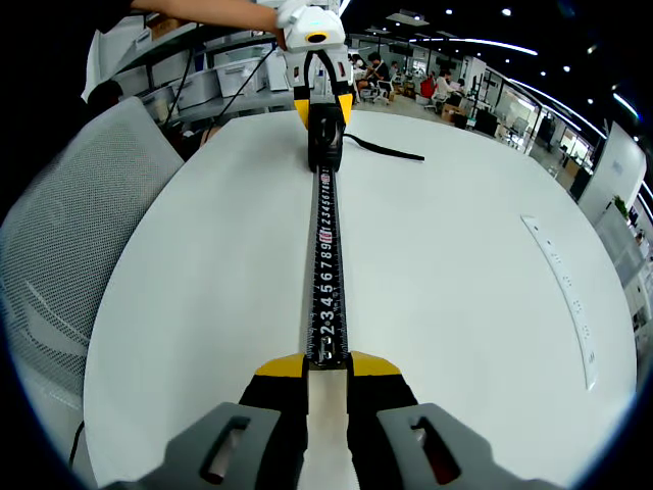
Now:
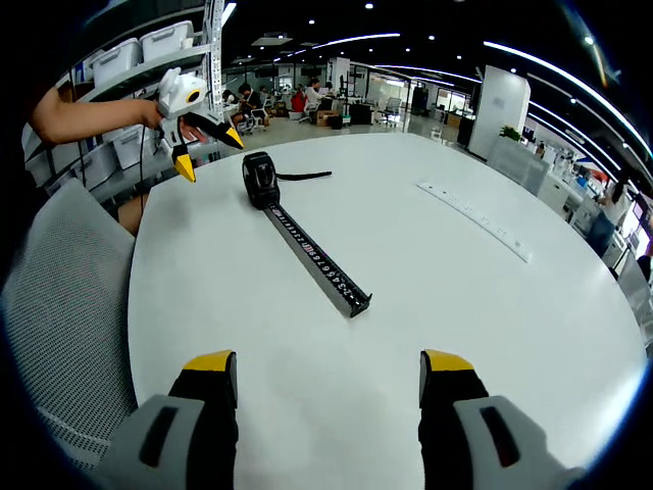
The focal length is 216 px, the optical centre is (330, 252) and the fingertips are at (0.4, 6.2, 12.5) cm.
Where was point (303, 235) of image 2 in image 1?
[334, 217]
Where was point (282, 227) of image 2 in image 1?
[317, 197]
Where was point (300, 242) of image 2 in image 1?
[322, 224]
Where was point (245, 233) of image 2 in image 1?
[277, 191]
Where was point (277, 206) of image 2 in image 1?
[330, 172]
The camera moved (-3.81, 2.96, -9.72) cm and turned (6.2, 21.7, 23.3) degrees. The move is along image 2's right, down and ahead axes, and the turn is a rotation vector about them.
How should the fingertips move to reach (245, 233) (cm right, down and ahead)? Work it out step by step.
Same point in image 1: (277, 191)
Lens distortion: small
Without the rotation = (277, 191) rotated by (-6.2, -21.7, -23.3) degrees = (160, 254)
Disparity in x = 160 − 245 = -85 px
Pixels from centre = 160 − 330 = -170 px
Depth = (focal length × move right − pixels from centre × move ahead) ÷ disparity = (216 × (-3.81) − (-170) × (-9.72)) ÷ (-85) = (-822.96 − 1652.4) ÷ (-85) = -2475.36 ÷ (-85) = 29.1 cm
Right of the camera ≈ -12.1 cm
Down from the camera ≈ -2.8 cm
Offset = (right, down, depth) − fingertips = (-12.1, -2.8, 29.1) − (0.4, 6.2, 12.5) = (-12.5, -9.0, 16.6) cm
Would the fingertips close on that exact spot? no
